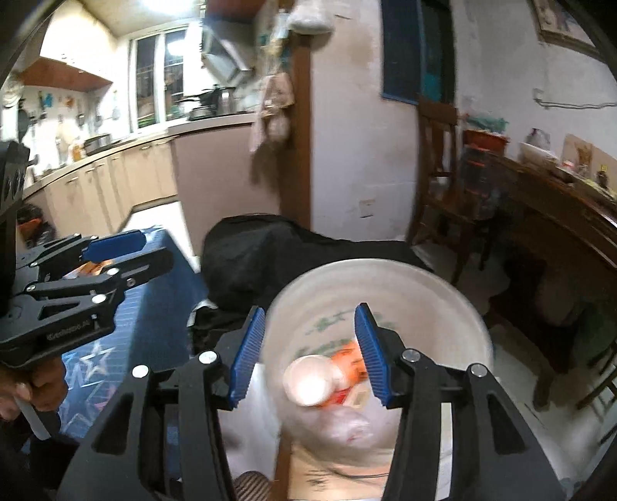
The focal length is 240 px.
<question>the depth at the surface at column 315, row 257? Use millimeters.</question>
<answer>911 mm</answer>
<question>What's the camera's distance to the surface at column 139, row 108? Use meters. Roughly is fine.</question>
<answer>1.85 m</answer>
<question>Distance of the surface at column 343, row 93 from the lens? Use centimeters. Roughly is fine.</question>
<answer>79 cm</answer>
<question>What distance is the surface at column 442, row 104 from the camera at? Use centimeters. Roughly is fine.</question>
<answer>96 cm</answer>
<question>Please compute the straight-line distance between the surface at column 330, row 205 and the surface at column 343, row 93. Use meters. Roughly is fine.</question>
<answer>0.51 m</answer>
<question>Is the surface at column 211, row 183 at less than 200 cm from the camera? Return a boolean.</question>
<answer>true</answer>
